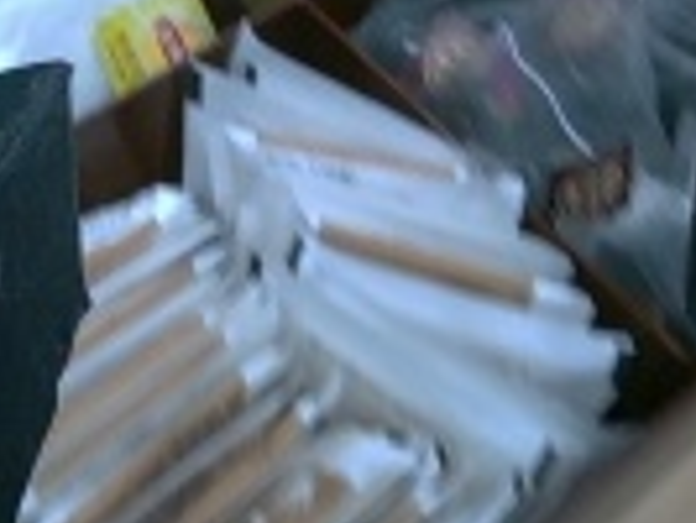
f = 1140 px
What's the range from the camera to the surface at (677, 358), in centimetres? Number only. 21.4
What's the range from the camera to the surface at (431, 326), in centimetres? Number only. 22.0
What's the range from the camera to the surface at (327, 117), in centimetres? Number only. 24.0
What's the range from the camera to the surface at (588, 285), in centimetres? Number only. 22.2
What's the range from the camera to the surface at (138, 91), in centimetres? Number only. 26.5
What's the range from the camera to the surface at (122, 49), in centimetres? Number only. 27.8
